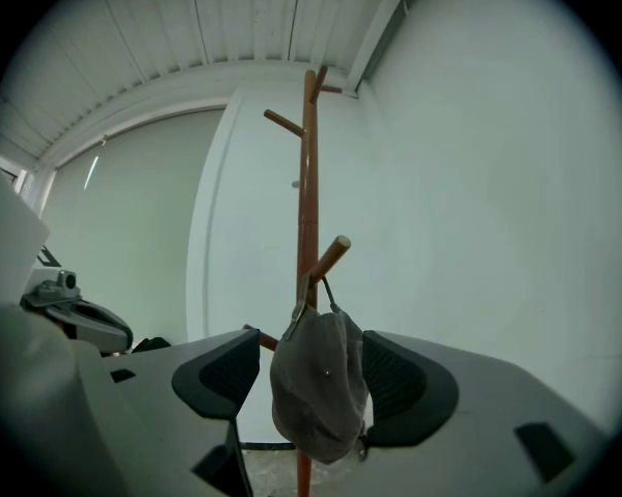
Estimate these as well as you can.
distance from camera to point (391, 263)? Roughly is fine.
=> 76 centimetres
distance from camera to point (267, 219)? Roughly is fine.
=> 78 centimetres
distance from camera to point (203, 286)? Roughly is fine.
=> 69 centimetres
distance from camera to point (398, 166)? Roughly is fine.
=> 72 centimetres
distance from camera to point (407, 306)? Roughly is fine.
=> 65 centimetres
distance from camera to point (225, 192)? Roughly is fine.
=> 78 centimetres
